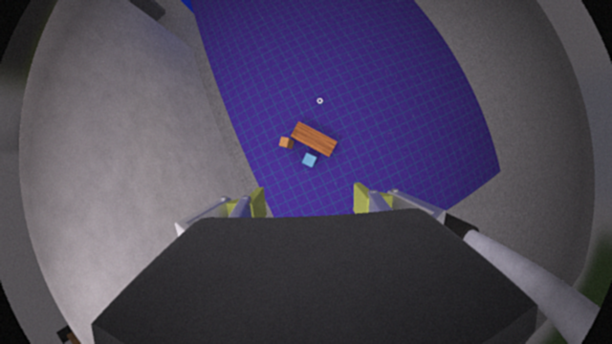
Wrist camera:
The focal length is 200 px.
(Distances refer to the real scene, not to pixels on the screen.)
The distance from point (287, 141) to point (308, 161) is 8 cm.
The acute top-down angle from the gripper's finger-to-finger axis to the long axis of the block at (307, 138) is 31 degrees.
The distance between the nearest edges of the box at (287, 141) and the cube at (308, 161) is 4 cm.
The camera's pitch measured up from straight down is 6 degrees.
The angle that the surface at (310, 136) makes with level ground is 0 degrees.
